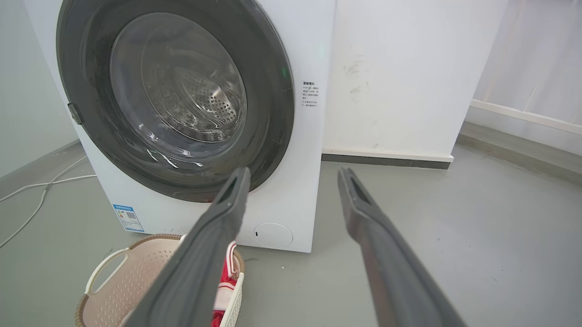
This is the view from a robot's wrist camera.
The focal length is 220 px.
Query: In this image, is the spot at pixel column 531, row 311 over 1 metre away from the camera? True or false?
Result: false
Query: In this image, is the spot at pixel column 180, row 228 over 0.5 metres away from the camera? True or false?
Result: true
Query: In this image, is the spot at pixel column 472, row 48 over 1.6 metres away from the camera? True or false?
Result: false
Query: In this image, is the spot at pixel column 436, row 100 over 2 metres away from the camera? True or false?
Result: false
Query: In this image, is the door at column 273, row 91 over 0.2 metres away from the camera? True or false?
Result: true
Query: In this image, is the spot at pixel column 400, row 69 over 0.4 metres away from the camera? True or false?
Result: true
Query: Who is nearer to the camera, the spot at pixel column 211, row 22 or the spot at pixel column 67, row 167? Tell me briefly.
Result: The spot at pixel column 211, row 22 sits closer.
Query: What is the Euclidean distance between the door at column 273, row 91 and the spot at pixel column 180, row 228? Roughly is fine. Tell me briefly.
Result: roughly 0.53 metres
